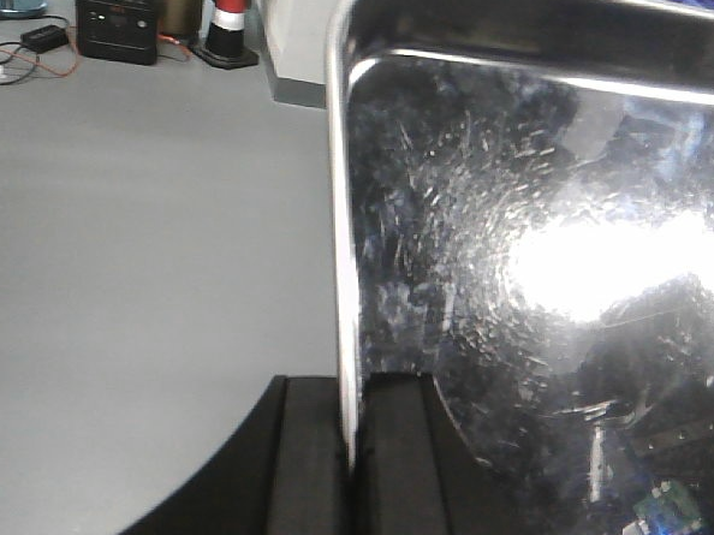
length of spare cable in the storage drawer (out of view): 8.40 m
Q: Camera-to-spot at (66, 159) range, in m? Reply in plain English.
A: The distance between the lens and the spot at (66, 159) is 1.96 m.
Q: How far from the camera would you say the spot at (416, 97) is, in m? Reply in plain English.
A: The range from the camera to the spot at (416, 97) is 0.17 m.
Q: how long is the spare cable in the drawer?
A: 8.40 m
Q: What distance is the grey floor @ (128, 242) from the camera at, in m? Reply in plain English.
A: The photo places the grey floor @ (128, 242) at a depth of 1.60 m.
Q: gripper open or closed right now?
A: looks closed, or nearly so
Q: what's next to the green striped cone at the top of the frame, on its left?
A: cone's red and white, not green; a brownish object is left of it
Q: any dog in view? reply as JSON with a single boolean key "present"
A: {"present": false}
